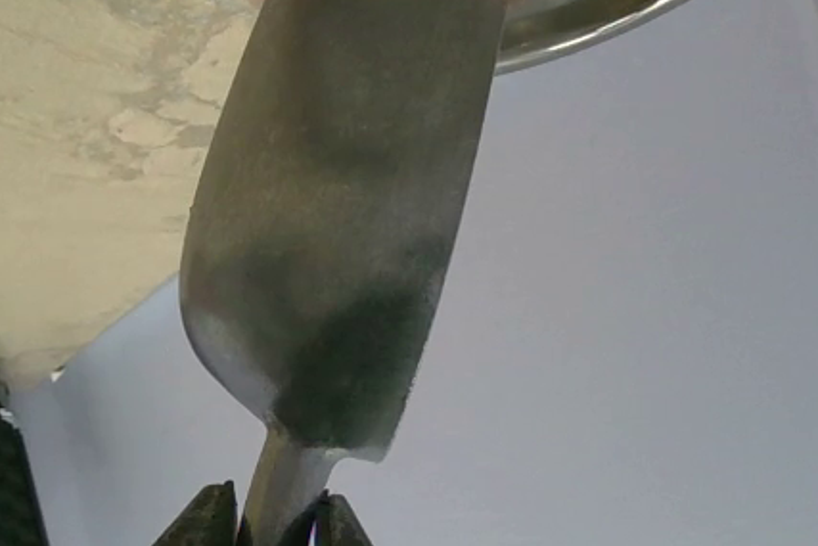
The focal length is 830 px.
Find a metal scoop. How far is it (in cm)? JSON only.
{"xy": [349, 131], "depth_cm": 11.1}
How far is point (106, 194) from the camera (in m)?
0.415
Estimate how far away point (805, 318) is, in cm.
29.1
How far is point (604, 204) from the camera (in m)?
0.346
